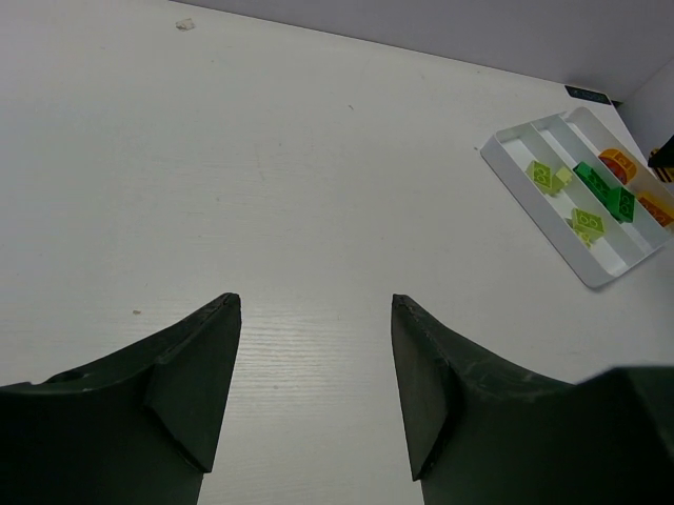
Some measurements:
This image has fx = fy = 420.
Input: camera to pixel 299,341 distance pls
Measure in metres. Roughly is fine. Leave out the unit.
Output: 0.42
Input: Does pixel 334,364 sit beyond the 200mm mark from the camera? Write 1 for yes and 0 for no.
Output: 1
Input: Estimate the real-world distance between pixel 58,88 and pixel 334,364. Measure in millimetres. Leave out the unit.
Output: 448
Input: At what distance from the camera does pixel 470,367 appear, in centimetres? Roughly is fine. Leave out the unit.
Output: 8
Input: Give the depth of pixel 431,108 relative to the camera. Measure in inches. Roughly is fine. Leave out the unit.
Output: 26
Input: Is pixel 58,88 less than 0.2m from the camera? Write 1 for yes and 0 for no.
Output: 0
